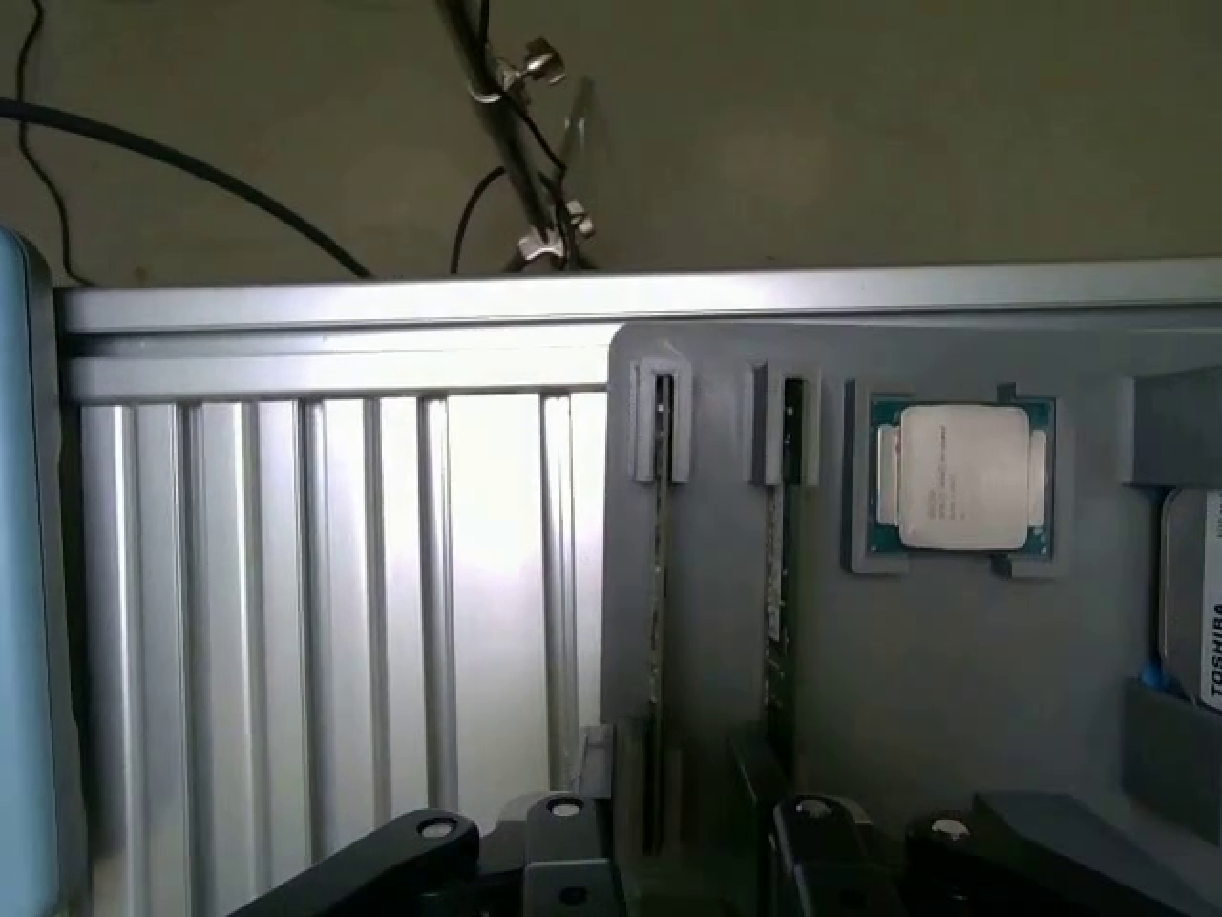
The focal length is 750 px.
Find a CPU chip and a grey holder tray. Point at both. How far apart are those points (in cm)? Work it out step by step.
CPU chip: at (959, 480), depth ≈ 21.7 cm
Grey holder tray: at (917, 767), depth ≈ 23.1 cm
Offset across the image ≈ 8.9 cm
Depth offset = 23.1 - 21.7 = 1.4 cm
Straight-line distance = √(offset across the image² + depth offset²) = √(8.9² + 1.4²) = 9.0 cm
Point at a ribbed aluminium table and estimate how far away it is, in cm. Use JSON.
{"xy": [327, 612], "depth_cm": 24.7}
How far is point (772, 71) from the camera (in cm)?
108.8
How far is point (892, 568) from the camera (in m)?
0.222
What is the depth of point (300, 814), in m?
0.245
